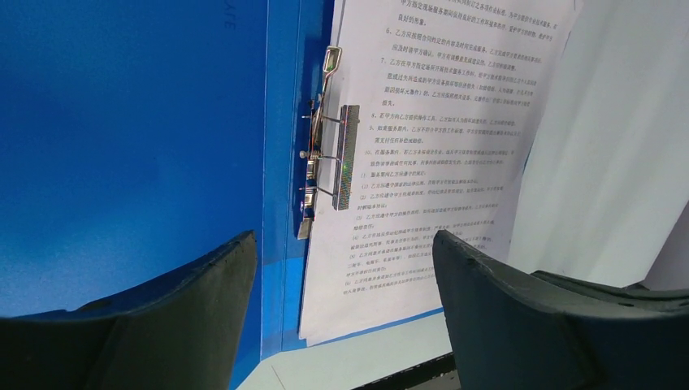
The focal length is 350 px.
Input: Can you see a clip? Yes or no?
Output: Yes.
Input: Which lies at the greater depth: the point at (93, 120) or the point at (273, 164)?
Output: point at (273, 164)
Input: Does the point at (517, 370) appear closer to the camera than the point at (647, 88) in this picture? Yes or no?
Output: Yes.
